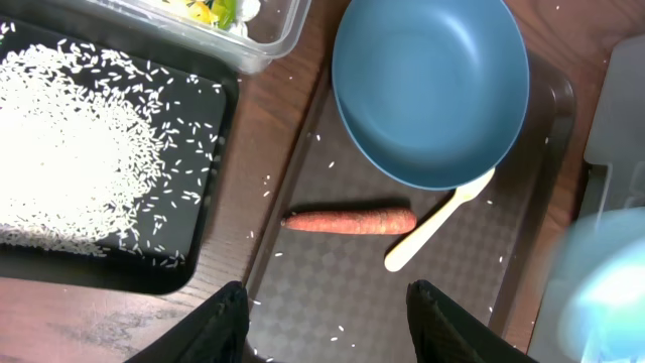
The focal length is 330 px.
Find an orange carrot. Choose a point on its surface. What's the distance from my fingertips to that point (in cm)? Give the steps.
Where the fingertips would meet: at (321, 297), depth ≈ 9.5 cm
Orange carrot: at (390, 221), depth ≈ 31.5 cm
Forward = object depth − fingertip depth = 31.5 − 9.5 = 22.0 cm
Right of the fingertips ≈ 6.4 cm
Down from the fingertips ≈ 0.4 cm
Distance = √(forward² + right² + down²) = √(22.0² + 6.4² + 0.4²) = 22.9 cm
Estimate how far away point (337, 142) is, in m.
0.318
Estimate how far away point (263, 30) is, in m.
0.292
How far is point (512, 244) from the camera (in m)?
0.384
